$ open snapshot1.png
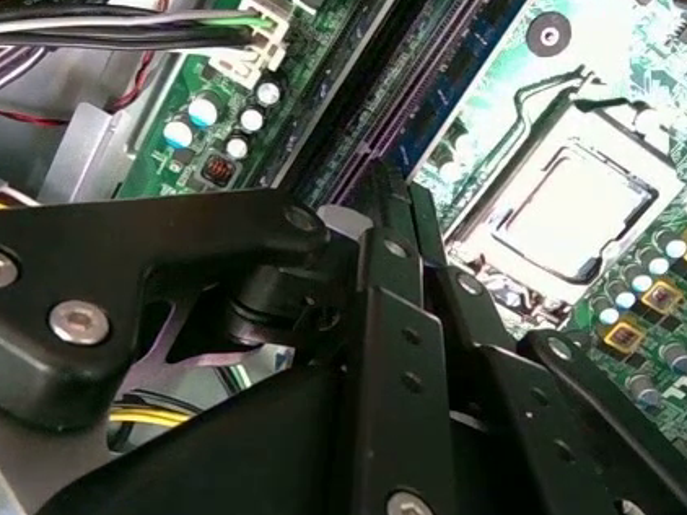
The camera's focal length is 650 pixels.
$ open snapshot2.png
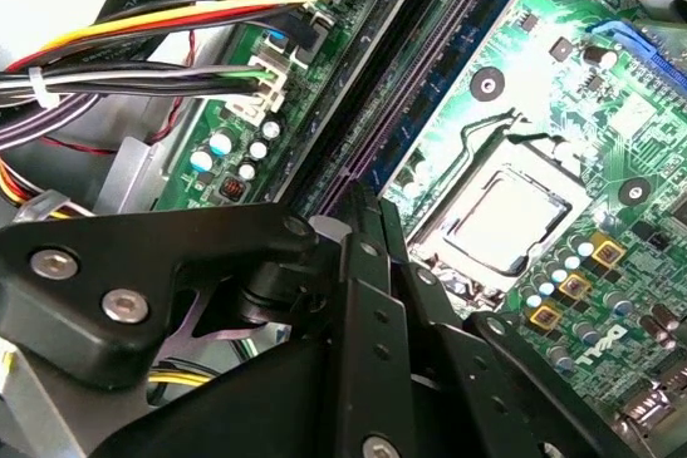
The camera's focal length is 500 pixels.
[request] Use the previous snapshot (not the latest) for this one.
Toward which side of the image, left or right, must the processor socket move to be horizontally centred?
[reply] left
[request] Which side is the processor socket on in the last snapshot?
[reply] right
